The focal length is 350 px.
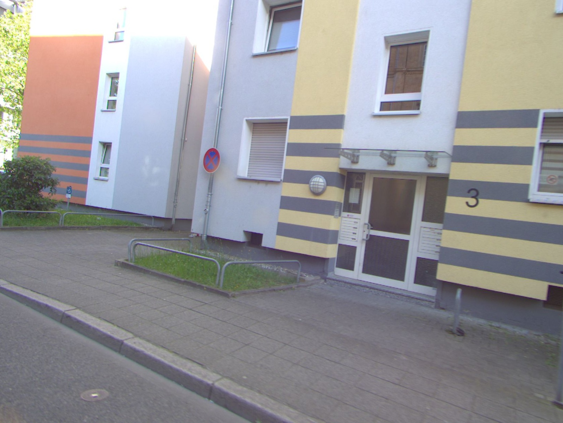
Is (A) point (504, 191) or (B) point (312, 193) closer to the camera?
(A) point (504, 191)

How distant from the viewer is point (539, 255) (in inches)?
198

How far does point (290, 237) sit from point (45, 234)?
7016mm

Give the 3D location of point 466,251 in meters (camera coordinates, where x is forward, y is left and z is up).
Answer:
(5.53, -3.05, -0.63)

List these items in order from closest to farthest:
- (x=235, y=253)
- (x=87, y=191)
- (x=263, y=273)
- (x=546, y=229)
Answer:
(x=546, y=229) < (x=263, y=273) < (x=235, y=253) < (x=87, y=191)

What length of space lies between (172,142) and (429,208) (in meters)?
10.1

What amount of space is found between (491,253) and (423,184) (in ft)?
5.60

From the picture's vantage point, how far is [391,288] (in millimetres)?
6554

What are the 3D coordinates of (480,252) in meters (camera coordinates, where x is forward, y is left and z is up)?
(5.45, -3.24, -0.63)

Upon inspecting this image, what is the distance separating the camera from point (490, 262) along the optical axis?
5.33 meters

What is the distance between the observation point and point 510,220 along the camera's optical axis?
5217mm

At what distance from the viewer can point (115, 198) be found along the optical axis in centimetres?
1458

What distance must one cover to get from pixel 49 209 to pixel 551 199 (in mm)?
13026

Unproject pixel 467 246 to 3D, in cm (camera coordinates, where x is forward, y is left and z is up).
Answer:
(554, -307, -55)

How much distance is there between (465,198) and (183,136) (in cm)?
1072

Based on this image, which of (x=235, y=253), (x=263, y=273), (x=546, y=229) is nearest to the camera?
(x=546, y=229)

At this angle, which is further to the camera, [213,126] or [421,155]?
[213,126]

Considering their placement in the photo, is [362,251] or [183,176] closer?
[362,251]

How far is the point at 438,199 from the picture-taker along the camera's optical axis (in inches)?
244

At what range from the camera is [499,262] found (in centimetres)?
526

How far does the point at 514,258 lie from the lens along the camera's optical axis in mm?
5148

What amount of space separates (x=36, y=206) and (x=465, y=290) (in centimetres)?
1207

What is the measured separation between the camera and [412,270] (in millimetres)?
6418
